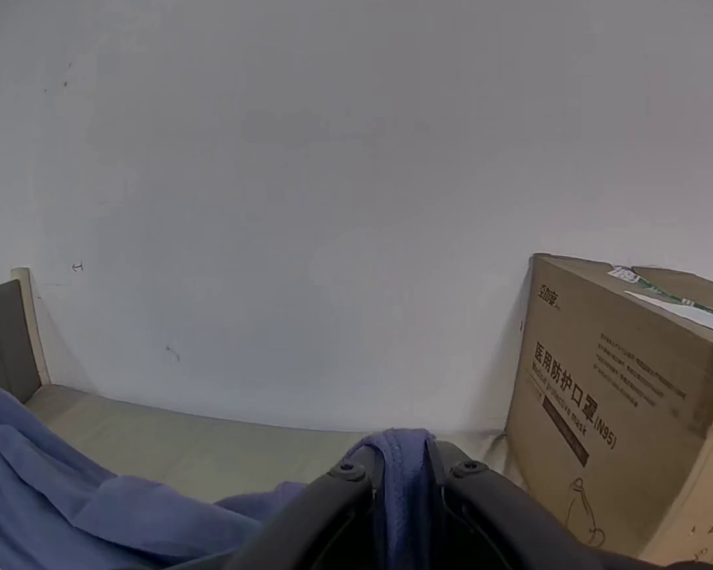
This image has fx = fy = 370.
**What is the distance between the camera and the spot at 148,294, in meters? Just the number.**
0.929

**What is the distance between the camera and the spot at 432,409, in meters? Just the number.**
0.940

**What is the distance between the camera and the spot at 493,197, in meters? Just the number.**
0.803

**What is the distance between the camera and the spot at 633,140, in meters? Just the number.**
0.725

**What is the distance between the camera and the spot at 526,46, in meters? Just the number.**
0.705

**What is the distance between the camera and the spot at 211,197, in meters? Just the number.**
0.857

